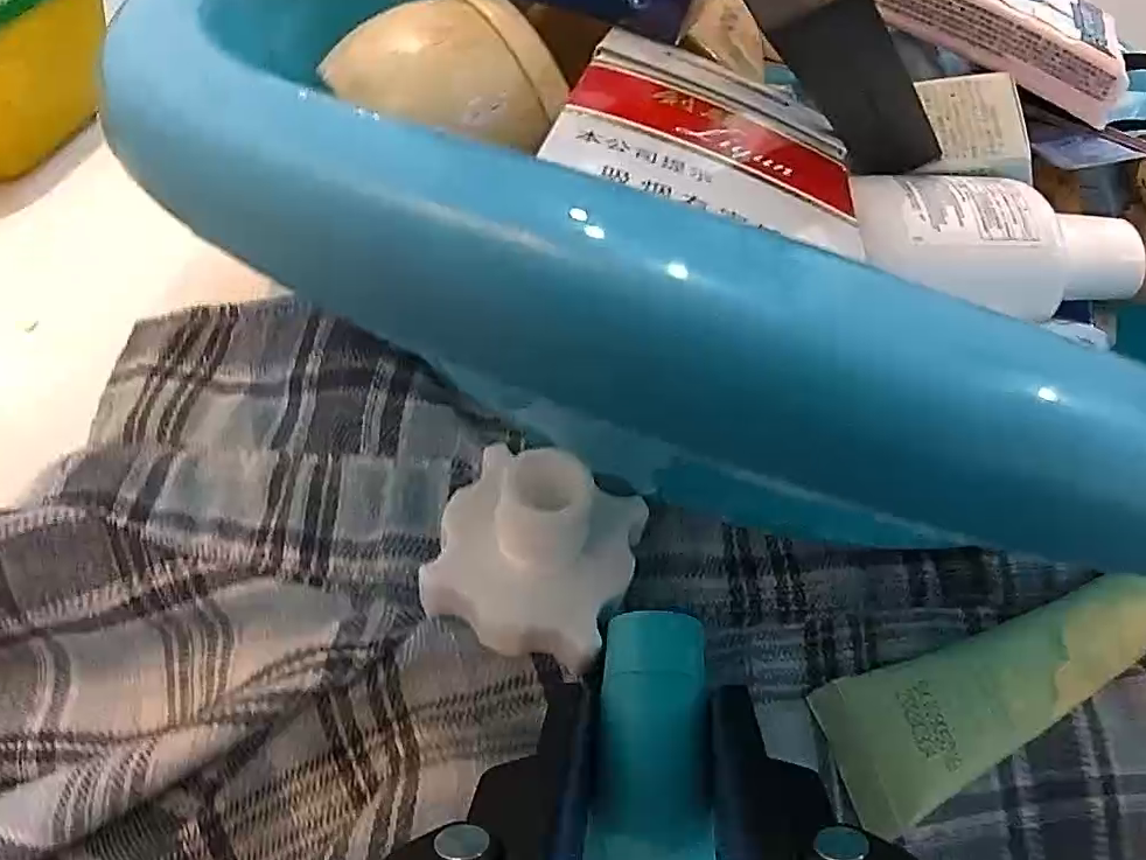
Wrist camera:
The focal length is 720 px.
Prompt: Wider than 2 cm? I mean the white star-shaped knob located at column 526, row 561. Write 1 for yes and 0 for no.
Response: 1

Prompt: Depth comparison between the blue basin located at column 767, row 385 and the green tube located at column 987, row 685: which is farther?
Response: green tube

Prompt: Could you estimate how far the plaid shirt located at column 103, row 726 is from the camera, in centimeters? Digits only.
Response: 10.9

